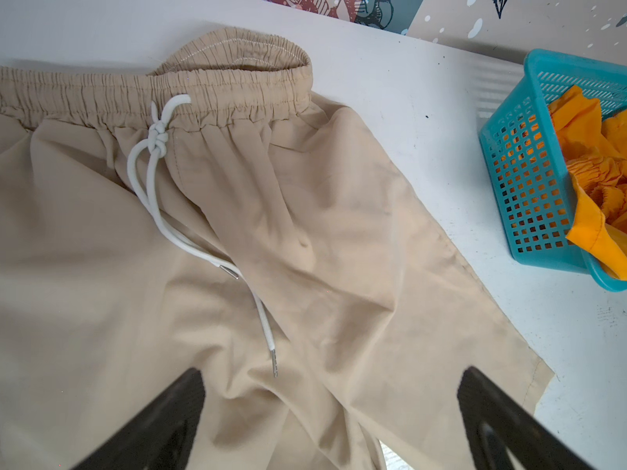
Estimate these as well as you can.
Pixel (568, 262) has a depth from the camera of 27.1 centimeters.
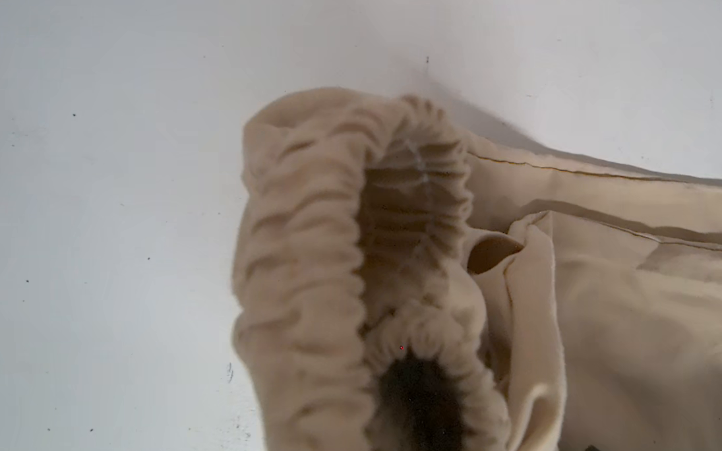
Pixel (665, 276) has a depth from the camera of 31.1 centimeters.
